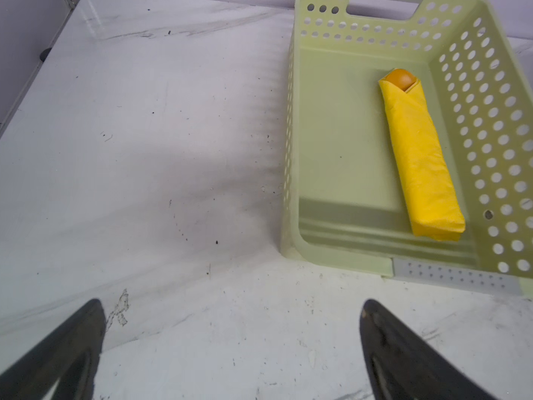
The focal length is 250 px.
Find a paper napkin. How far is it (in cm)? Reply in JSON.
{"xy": [421, 159], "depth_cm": 25.9}
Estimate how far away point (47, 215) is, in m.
0.25
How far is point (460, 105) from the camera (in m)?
0.29
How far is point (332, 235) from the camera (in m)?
0.25
